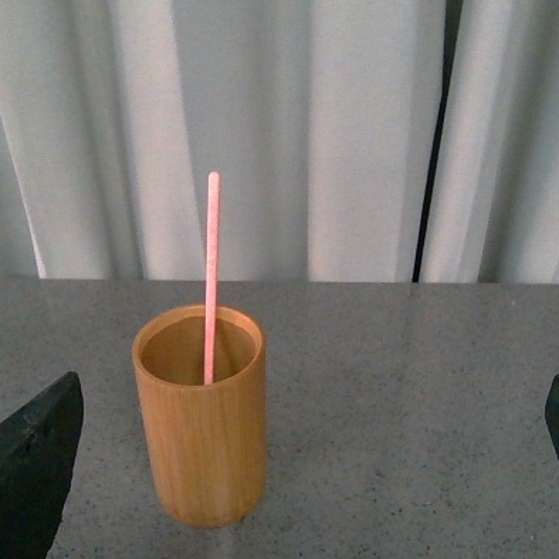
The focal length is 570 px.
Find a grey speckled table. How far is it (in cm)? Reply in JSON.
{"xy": [441, 481], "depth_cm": 41.0}
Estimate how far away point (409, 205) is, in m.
0.602
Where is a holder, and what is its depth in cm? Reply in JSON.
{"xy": [202, 449], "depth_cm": 33.7}
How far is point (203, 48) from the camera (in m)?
0.514
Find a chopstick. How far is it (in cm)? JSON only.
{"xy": [210, 268], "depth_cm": 36.9}
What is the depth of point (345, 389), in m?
0.496
